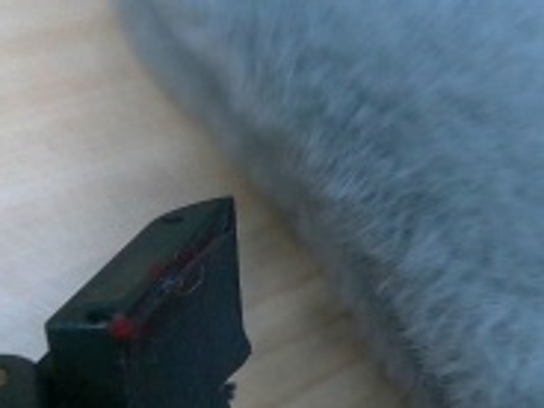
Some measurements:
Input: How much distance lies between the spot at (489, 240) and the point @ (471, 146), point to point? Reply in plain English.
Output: It comes to 0.013 m.
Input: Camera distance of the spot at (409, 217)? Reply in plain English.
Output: It's about 0.087 m away.
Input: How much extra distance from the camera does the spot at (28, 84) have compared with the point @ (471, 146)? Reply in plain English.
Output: 0.062 m more distance.
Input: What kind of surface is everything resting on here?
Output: It looks like a pale, light-coloured wooden surface with visible grain.
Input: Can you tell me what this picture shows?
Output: A blurry close-up shows a dark gripper finger with red marks beside a fluffy blue-grey item on pale wood.
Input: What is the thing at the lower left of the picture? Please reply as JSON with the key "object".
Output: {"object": "dark gripper finger with red marks"}
